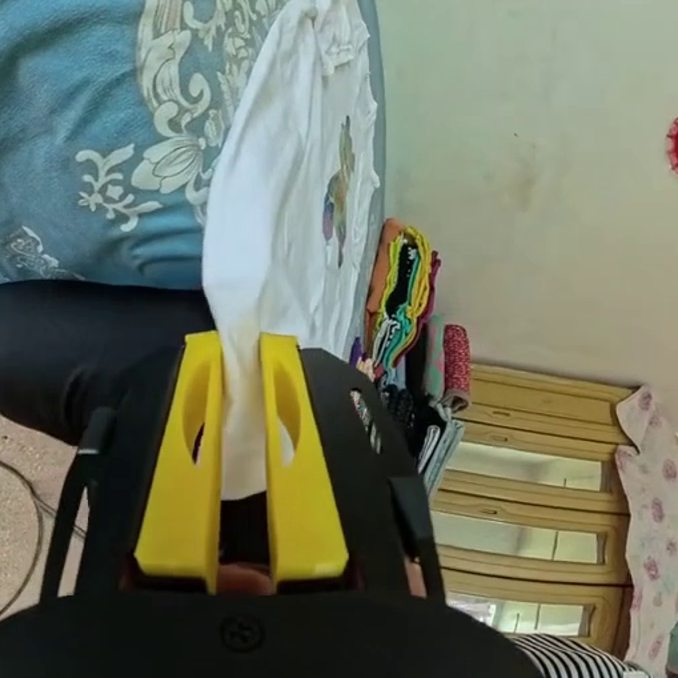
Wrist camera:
So how far is the spot at (232, 100) from the spot at (477, 389)?
A: 3.60m B: 2.46m
B: 2.46m
So how far is the spot at (440, 377) from the spot at (396, 141)?
A: 1.10m B: 2.38m C: 5.17m
A: 1.10m
So how far is the spot at (557, 341) from the spot at (545, 169)?
A: 3.88m B: 2.17m C: 1.22m D: 0.68m
C: 1.22m
Need depth of the spot at (477, 389) from the camera.
A: 2.43m B: 3.67m
A: 2.43m
Figure out whether the spot at (396, 141) or the spot at (557, 341) is nearer the camera.
A: the spot at (557, 341) B: the spot at (396, 141)
B: the spot at (396, 141)
Looking at this photo, what's the depth of the spot at (520, 362)?
A: 1.25m B: 4.93m C: 0.63m D: 2.48m
D: 2.48m
How far is the spot at (545, 169) from me, looking through this camera?
A: 2.30m B: 1.33m
B: 1.33m
Less than 0.13m between the lens and the spot at (232, 100)?
A: No B: Yes
A: No
